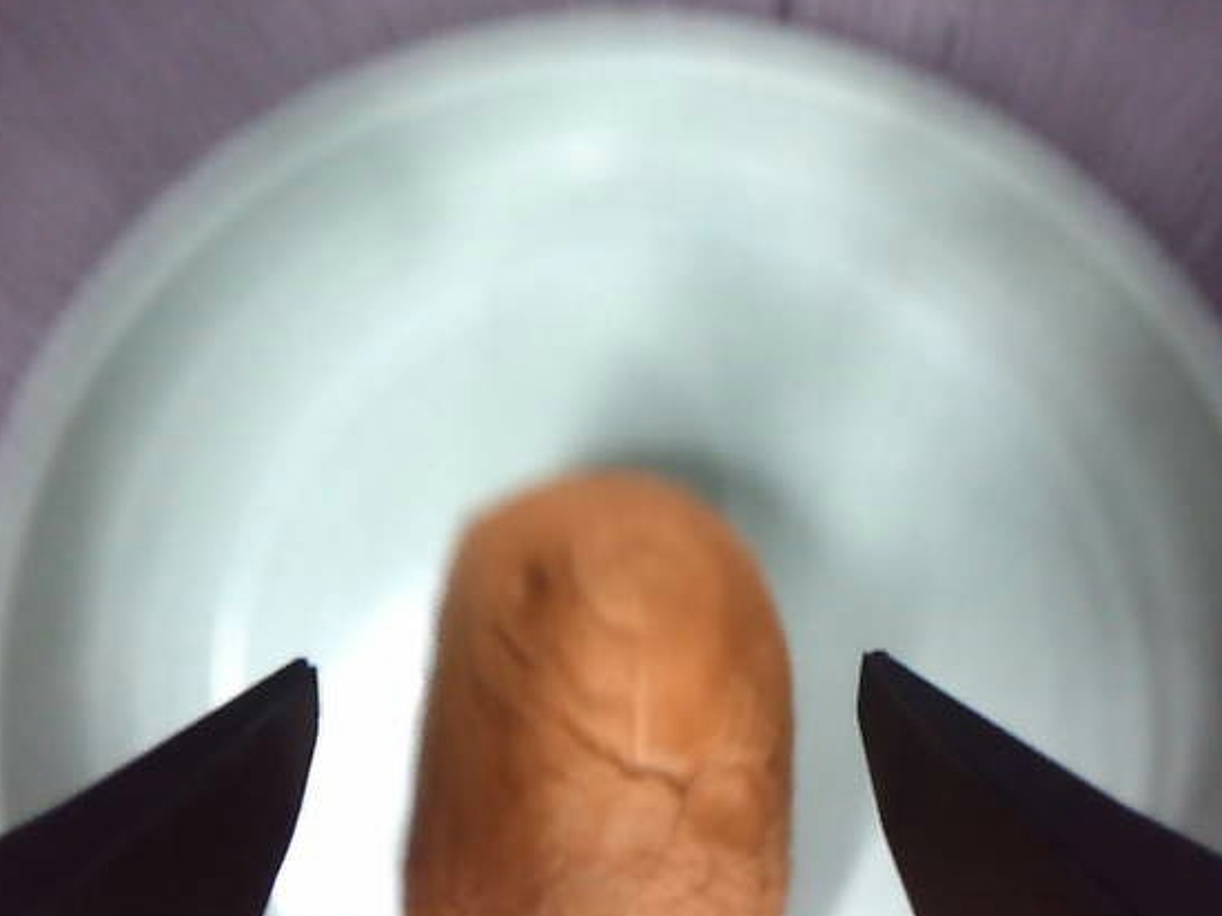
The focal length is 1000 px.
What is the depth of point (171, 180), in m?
0.181
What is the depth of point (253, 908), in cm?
10.6
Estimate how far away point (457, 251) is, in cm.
16.6
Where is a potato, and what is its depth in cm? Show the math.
Pixel: (604, 744)
Endpoints: (422, 727), (792, 727)
Size in the image = 792 − 422 = 370 px
Physical size ≈ 4.7 cm
Depth = focal length × physical size ÷ size in the image = 1000 × 4.7 ÷ 370 = 12.7 cm
